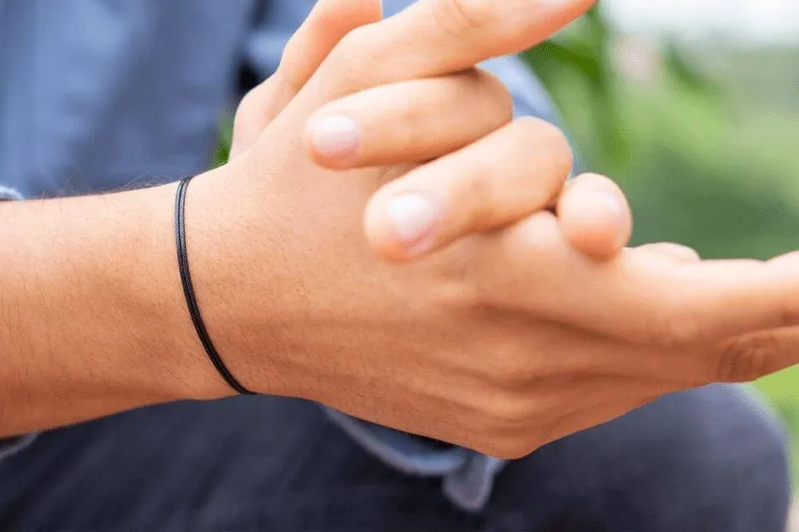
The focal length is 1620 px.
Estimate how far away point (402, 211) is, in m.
0.399
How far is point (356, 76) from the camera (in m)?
0.429
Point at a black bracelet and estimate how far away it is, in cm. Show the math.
Position in the image: (192, 291)
Opposite edges: (177, 184), (240, 393)
Size in pixels = √((240 − 177)² + (393 − 184)²) = 218 px
Actual size ≈ 6.0 cm
Depth = focal length × actual size ÷ size in pixels = 1620 × 6.0 ÷ 218 = 44.6 cm
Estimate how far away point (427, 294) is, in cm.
43.1
